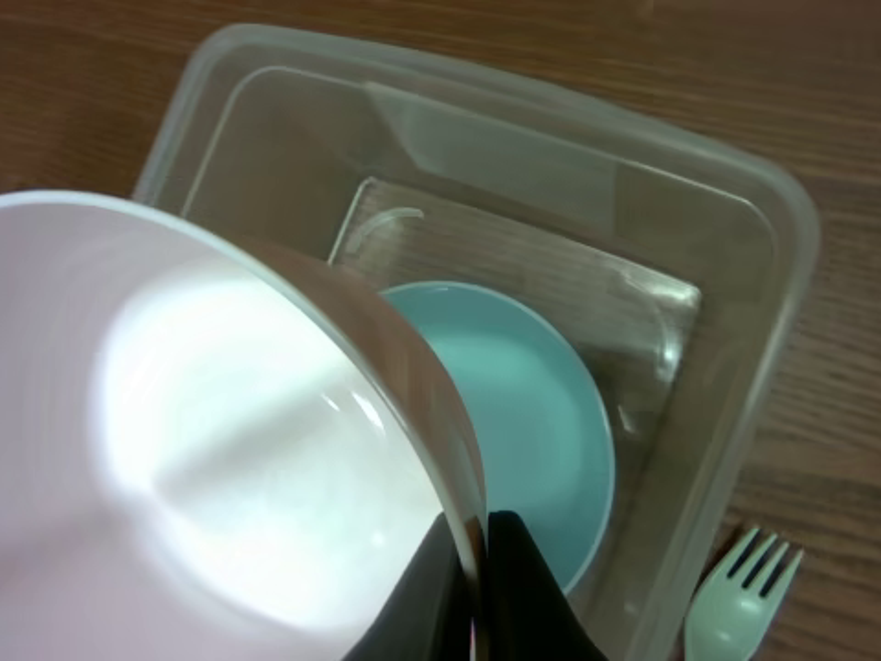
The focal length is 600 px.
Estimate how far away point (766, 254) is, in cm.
14.3
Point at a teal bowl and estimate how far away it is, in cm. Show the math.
Pixel: (516, 368)
Edge pixels: (463, 286), (594, 555)
Size in the image = √((594 − 463)² + (555 − 286)²) = 299 px
True size ≈ 9.2 cm
Distance from the camera = focal length × true size / size in the image = 600 × 9.2 / 299 = 18.5 cm
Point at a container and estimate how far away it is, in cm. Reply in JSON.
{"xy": [312, 116], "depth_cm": 21.0}
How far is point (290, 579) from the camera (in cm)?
13.7
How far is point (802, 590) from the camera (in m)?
0.210
